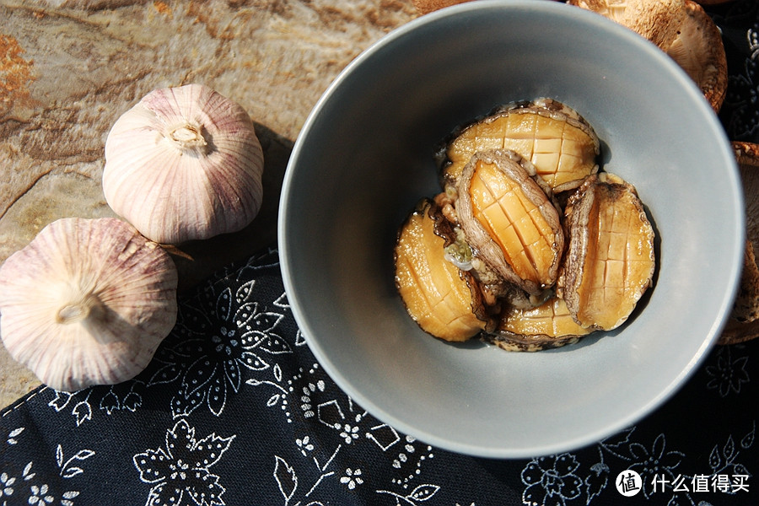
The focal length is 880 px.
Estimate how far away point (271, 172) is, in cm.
31.4
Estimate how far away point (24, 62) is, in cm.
31.2
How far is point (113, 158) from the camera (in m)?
0.29
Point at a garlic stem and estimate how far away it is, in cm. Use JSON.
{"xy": [78, 309], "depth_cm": 27.4}
